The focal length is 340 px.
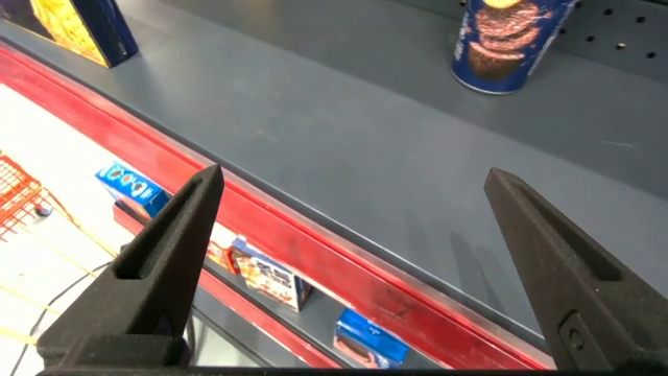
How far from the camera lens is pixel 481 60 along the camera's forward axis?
29.0 centimetres

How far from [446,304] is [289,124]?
0.18 metres

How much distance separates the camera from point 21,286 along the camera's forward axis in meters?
1.12

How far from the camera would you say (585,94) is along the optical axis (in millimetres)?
312

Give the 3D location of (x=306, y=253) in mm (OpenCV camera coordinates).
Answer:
(-19, 45, 241)

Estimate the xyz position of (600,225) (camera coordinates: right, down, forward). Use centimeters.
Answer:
(18.4, 2.5, 23.3)

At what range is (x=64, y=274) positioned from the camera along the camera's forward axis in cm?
114.3

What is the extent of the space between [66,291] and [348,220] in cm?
127.8

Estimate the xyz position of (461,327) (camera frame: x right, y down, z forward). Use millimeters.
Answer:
(75, 80, 198)

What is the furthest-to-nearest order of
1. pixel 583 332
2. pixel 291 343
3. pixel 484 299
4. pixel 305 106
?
pixel 291 343
pixel 305 106
pixel 484 299
pixel 583 332

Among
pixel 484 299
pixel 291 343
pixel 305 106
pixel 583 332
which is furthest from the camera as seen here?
pixel 291 343

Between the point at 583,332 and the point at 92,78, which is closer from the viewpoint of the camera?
the point at 583,332

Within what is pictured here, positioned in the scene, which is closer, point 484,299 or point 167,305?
point 167,305

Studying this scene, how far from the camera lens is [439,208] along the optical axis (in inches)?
9.30

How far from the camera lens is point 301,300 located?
0.56m

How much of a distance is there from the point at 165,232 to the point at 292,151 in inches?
6.97

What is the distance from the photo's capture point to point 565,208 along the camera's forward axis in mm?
239

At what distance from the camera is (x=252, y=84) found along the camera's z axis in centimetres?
31.1

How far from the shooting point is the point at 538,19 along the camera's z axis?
25.1cm

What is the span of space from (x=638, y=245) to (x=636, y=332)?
215 mm

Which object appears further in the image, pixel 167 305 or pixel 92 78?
pixel 92 78

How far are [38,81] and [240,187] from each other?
24.6 cm

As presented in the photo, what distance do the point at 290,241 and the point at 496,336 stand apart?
0.14 meters
